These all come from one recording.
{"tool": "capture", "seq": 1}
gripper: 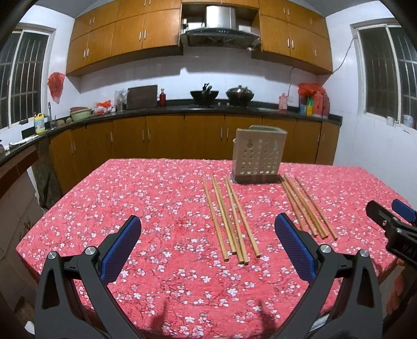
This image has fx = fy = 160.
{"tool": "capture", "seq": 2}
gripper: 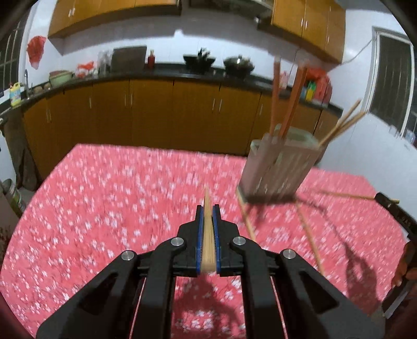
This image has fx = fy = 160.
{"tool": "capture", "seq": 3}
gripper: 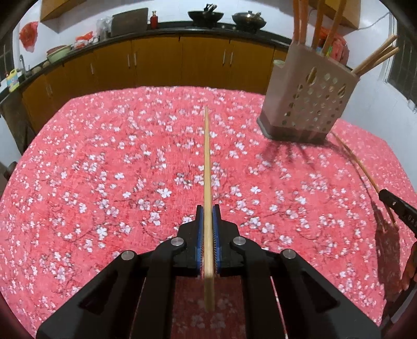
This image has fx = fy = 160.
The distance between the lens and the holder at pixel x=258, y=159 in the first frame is 0.40 meters.
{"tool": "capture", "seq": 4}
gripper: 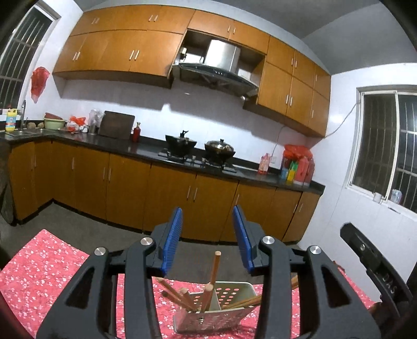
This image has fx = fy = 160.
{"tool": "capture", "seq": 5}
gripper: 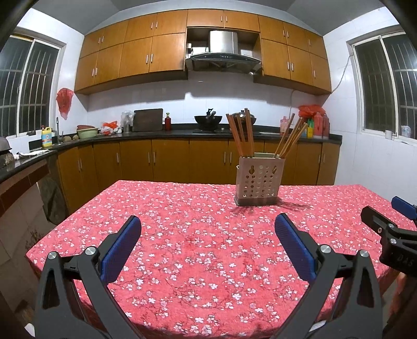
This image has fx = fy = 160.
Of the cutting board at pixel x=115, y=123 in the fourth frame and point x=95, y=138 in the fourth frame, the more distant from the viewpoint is the cutting board at pixel x=115, y=123 in the fourth frame.
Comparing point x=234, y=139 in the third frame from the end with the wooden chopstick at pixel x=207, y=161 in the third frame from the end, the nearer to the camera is the wooden chopstick at pixel x=207, y=161 in the third frame from the end.
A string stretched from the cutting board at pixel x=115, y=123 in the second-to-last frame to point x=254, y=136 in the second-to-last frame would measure 1.67 meters.
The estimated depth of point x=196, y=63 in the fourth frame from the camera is 1.22 meters.
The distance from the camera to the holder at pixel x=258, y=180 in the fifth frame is 0.43 meters.
